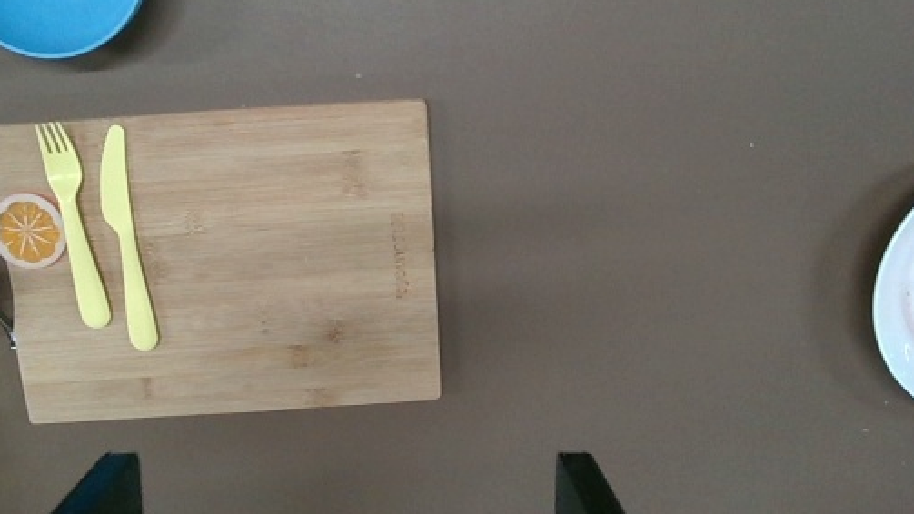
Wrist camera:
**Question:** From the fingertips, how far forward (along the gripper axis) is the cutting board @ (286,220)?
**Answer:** 37.1 cm.

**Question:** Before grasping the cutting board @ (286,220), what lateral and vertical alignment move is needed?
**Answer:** 7.2 cm left, 1.6 cm up.

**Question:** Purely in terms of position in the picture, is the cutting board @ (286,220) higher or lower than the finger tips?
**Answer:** Higher.

